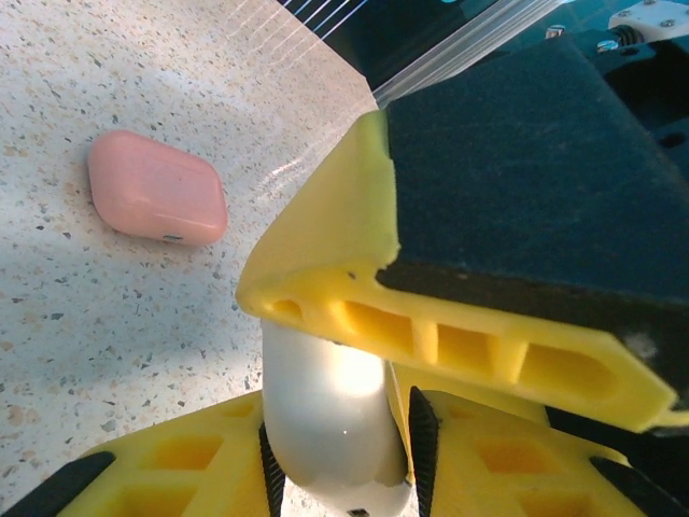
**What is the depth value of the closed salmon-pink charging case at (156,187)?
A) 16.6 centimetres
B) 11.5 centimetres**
A)

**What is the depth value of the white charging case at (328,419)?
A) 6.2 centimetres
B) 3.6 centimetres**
A)

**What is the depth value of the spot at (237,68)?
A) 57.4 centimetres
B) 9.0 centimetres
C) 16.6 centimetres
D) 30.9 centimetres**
D)

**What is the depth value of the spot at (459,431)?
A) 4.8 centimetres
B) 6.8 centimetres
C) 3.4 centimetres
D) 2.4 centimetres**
B)

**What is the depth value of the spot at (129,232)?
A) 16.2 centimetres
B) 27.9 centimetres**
A)

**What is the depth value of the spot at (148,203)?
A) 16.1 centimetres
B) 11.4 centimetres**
A)

